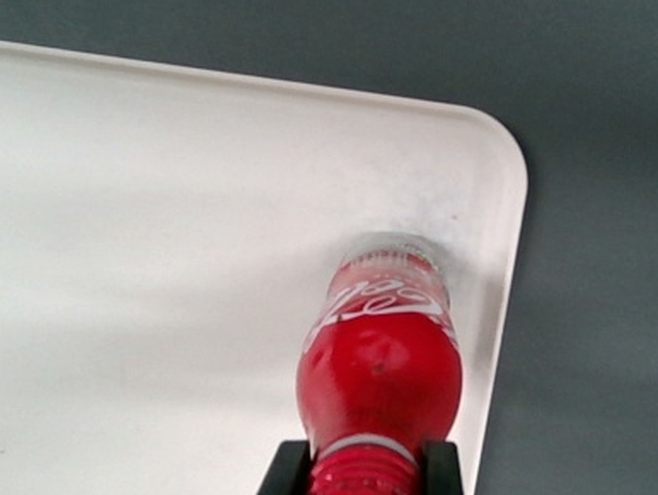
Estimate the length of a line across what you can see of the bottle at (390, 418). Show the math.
Real size ≈ 4.1 cm
Edge pixels: (302, 418), (453, 419)
Apparent size = √((453 − 302)² + (419 − 418)²) = 151 px
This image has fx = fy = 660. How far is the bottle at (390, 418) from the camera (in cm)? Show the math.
Distance from the camera = focal length × real size / apparent size = 660 × 4.1 / 151 = 17.9 cm
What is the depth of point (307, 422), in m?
0.175
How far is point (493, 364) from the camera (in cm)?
32.4
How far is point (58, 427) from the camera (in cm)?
33.8
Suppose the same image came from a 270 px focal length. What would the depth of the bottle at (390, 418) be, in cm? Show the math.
Distance from the camera = focal length × real size / apparent size = 270 × 4.1 / 151 = 7.3 cm
